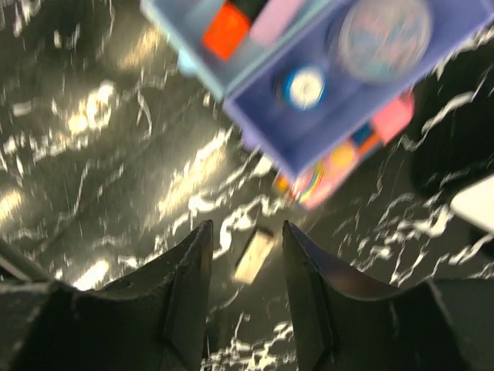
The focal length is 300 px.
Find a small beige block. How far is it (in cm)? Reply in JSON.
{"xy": [255, 255], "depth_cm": 30.7}
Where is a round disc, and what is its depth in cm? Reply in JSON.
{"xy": [384, 29], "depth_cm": 21.7}
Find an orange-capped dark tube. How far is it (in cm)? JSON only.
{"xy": [225, 29], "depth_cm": 23.7}
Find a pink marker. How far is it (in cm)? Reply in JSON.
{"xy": [274, 15], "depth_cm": 23.1}
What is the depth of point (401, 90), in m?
0.20
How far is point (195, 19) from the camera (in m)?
0.25
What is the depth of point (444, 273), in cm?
32.7
